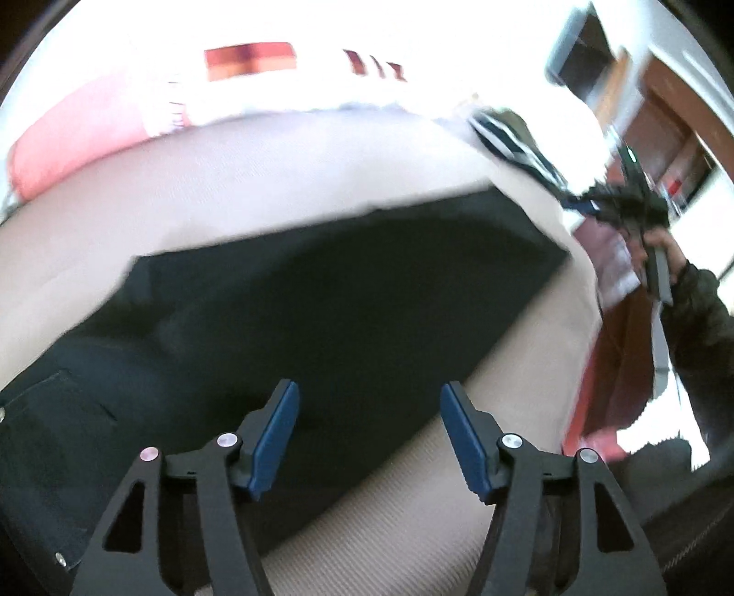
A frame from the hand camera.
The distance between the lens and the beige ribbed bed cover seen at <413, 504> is 16.8 cm.
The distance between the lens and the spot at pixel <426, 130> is 52.9 cm.
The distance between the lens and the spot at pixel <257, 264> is 23.5 cm.
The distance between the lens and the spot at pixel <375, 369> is 21.9 cm.
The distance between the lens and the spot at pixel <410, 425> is 20.1 cm.
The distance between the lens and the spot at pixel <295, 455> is 16.5 cm.
